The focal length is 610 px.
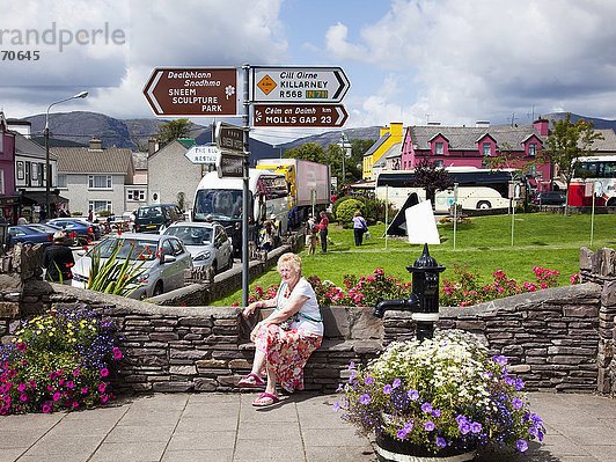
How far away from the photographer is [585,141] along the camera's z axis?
41658mm

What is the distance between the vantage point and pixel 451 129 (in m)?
76.6

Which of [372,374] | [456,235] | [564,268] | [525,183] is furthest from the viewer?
[525,183]

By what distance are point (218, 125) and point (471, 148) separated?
70918mm

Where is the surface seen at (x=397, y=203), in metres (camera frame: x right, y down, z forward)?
(6.87, -2.13, 46.51)

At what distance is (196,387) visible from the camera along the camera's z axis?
21.7 ft

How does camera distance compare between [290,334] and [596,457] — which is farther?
[290,334]

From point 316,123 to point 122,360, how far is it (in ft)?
11.1

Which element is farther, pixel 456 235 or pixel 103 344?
pixel 456 235

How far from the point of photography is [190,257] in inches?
598

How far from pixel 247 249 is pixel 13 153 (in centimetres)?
5072

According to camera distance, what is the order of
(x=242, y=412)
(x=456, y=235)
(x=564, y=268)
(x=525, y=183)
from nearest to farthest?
(x=242, y=412) < (x=564, y=268) < (x=456, y=235) < (x=525, y=183)

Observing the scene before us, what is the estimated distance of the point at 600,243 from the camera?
23170 millimetres

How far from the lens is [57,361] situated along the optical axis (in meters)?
6.01

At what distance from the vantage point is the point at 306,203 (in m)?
42.8

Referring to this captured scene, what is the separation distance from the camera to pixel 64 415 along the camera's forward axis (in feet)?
19.2

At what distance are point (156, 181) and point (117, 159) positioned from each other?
7262 mm

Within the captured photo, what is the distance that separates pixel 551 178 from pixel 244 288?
69021mm

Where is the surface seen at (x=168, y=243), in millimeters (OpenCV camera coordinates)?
(-3341, 305, 14492)

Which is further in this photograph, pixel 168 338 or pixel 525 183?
pixel 525 183

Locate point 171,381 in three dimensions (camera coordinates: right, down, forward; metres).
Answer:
(-1.49, 1.64, 6.61)

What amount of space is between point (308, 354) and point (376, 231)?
2732cm

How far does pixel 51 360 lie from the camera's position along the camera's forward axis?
19.7 ft
